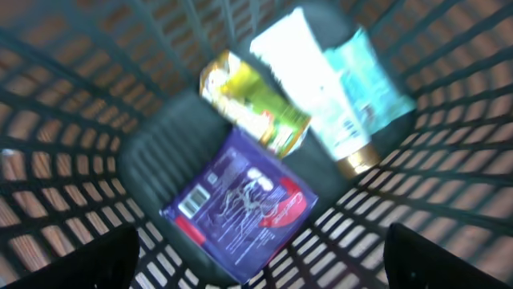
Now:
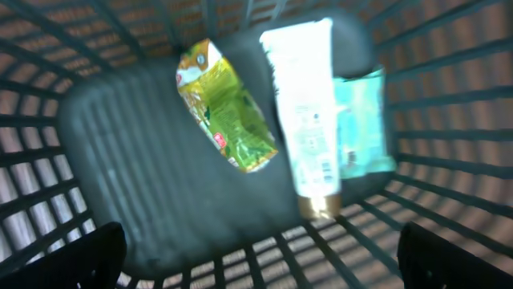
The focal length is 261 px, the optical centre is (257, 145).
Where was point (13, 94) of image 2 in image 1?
[84, 158]
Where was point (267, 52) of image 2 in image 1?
[260, 57]
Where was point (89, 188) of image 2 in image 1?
[158, 221]
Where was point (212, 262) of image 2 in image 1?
[285, 250]
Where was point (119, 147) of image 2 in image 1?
[171, 179]
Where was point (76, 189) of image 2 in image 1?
[149, 223]
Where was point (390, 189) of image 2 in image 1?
[419, 125]
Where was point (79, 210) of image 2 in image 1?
[158, 239]
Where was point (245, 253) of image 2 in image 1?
[311, 230]
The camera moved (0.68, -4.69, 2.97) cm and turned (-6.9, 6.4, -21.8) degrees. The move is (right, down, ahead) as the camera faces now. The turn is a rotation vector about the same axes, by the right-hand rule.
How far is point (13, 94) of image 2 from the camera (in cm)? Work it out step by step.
Match in image 1: (84, 158)
Lens distortion: small
Without the rotation = (84, 158) rotated by (6.9, -6.4, 21.8) degrees = (50, 49)
Disparity in y = 49 − 94 = -45 px
Pixels from centre = 49 − 145 = -96 px
Depth = (focal length × move down − pixels from centre × move ahead) ÷ disparity = (261 × (-4.69) − (-96) × 2.97) ÷ (-45) = (-1224.09 − (-285.12)) ÷ (-45) = -938.97 ÷ (-45) = 20.9 cm
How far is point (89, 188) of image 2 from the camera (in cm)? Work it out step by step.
Match in image 1: (158, 221)
Lens distortion: small
Without the rotation = (158, 221) rotated by (6.9, -6.4, 21.8) degrees = (109, 143)
Disparity in y = 143 − 188 = -45 px
Pixels from centre = 143 − 145 = -2 px
Depth = (focal length × move down − pixels from centre × move ahead) ÷ disparity = (261 × (-4.69) − (-2) × 2.97) ÷ (-45) = (-1224.09 − (-5.94)) ÷ (-45) = -1218.15 ÷ (-45) = 27.1 cm
